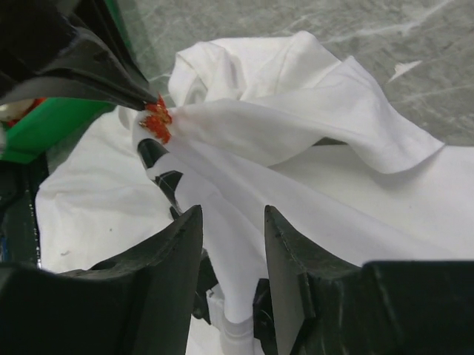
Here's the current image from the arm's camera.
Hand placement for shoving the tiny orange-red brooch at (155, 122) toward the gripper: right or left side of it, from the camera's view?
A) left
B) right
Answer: A)
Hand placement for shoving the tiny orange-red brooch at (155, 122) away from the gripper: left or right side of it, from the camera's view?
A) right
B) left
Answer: A)
